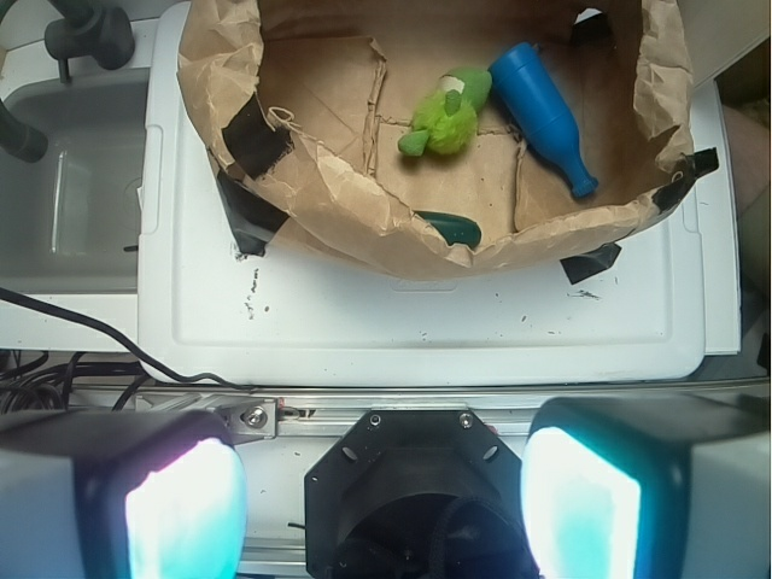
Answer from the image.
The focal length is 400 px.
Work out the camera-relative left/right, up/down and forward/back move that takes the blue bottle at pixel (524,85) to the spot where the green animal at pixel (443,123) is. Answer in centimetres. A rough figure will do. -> left: 5 cm, down: 3 cm, back: 0 cm
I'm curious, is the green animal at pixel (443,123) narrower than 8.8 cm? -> yep
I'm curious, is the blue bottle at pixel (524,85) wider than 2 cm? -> yep
